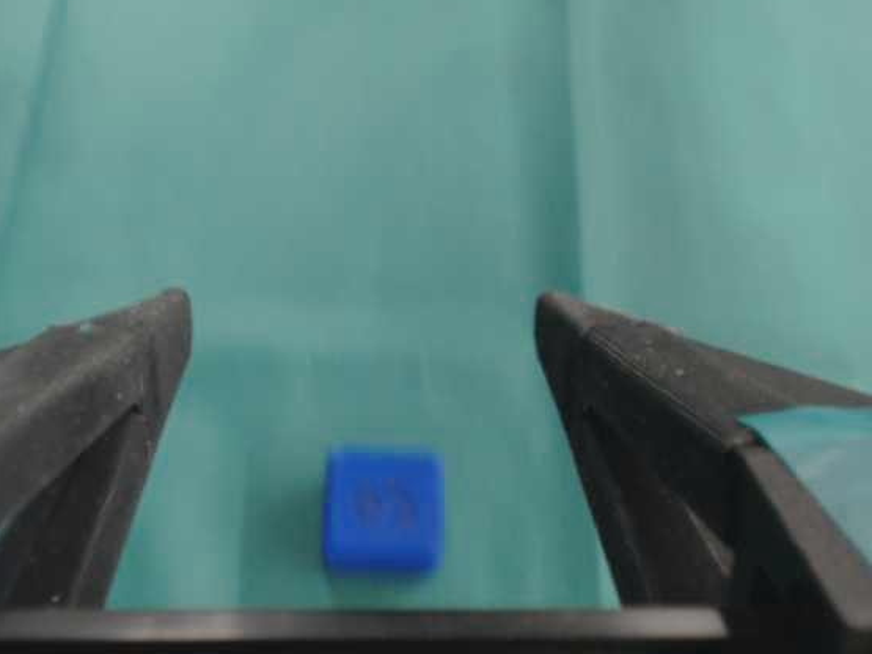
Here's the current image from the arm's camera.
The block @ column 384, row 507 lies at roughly 0.321m from the camera.
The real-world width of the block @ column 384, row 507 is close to 0.038m.
